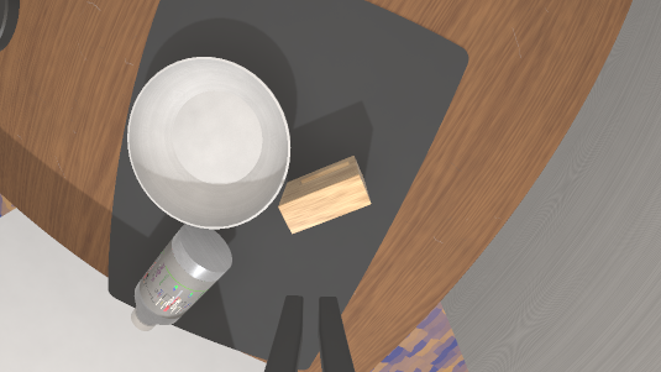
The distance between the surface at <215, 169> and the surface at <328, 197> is 11.2 cm.
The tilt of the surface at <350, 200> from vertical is 90°.
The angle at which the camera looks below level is 71°.
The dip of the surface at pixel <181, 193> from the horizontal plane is 45°.
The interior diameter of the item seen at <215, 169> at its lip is 13.6 cm.
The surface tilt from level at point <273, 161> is 43°.
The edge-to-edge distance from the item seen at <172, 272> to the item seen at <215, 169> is 0.9 cm.
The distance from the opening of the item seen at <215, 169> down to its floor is 3.3 cm.
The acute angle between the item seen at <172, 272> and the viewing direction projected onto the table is 44°.
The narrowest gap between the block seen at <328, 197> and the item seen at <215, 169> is 0.4 cm.
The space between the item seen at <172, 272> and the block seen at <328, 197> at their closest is 7.8 cm.
